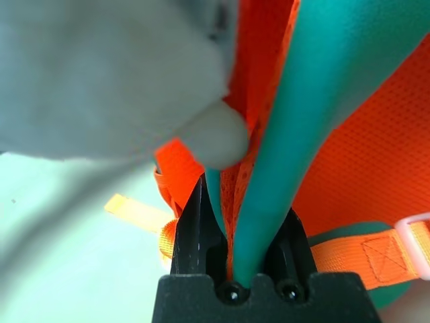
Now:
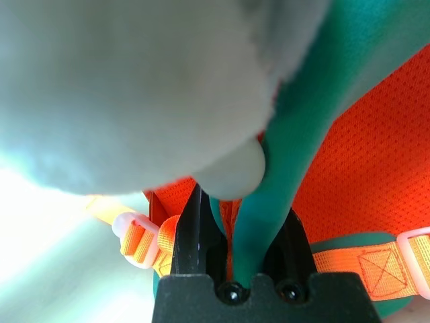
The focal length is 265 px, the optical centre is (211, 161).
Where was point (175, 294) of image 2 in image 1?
on the gripper
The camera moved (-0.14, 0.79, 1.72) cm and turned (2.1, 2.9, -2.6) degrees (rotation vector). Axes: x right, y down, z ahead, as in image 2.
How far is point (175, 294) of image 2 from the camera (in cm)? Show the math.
Match in image 1: it moves with the camera, so can't triangulate
Estimated depth ≈ 5.9 cm
